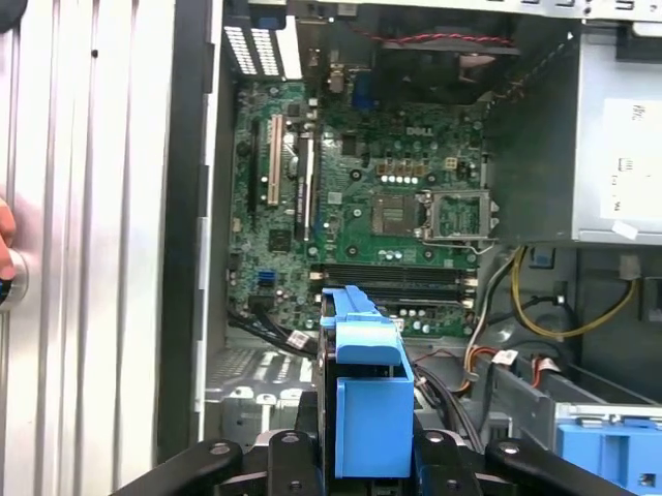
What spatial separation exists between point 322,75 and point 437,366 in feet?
1.00

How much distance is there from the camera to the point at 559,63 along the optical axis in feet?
0.94

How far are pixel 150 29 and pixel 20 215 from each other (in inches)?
9.24

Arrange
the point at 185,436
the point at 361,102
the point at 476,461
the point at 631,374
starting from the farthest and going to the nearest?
the point at 361,102 → the point at 631,374 → the point at 185,436 → the point at 476,461

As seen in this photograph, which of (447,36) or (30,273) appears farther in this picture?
(30,273)

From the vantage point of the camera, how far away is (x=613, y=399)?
0.966 ft

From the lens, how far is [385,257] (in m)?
0.40

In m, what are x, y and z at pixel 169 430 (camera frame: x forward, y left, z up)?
(0.245, 0.096, -0.107)

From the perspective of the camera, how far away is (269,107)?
0.40 metres

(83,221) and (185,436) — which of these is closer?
(185,436)

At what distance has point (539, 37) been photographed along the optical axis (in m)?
0.28

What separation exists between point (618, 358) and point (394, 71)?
301 millimetres

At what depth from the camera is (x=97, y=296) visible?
420mm

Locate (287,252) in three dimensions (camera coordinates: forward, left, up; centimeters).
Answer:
(40.2, 4.1, 0.0)

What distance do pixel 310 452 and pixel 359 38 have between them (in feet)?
0.89

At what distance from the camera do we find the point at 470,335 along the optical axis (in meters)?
0.41

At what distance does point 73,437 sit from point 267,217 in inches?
12.00

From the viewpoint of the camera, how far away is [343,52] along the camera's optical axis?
0.34 metres

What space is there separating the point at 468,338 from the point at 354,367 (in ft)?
1.08

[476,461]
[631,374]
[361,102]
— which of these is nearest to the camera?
[476,461]

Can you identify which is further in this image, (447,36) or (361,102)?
(361,102)

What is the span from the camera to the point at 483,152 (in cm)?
41.0

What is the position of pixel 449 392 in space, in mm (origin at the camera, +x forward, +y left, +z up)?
(349, -103, -119)
